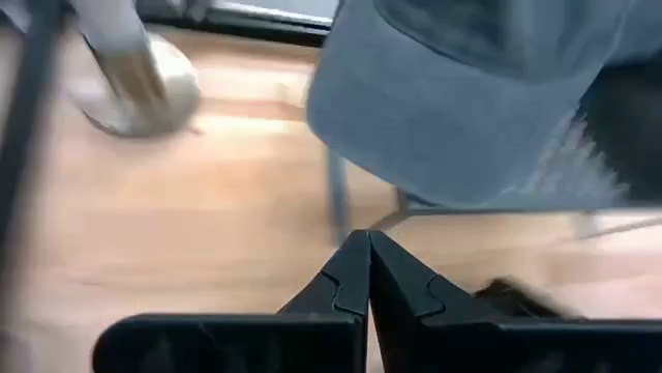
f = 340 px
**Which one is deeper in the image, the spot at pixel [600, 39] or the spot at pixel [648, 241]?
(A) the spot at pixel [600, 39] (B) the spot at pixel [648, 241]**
B

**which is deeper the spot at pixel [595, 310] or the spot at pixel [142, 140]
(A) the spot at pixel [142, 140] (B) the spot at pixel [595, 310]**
B

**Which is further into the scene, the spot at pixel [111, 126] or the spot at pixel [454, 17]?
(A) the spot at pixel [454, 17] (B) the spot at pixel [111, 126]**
B

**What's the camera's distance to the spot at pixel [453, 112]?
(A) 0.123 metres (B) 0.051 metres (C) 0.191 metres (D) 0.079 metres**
C

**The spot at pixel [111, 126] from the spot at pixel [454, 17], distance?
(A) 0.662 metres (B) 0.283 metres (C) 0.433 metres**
B

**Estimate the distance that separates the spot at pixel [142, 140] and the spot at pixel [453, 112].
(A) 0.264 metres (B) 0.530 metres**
A

